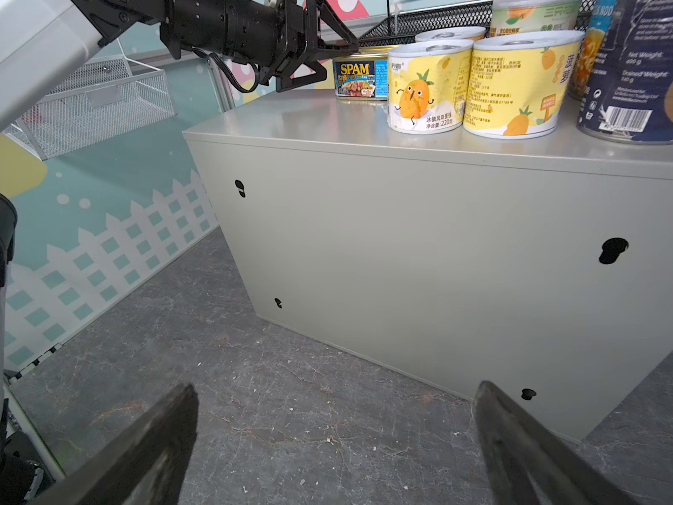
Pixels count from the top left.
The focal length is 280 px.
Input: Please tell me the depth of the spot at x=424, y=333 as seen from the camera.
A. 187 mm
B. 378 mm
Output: B
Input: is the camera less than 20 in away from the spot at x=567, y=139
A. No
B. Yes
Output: B
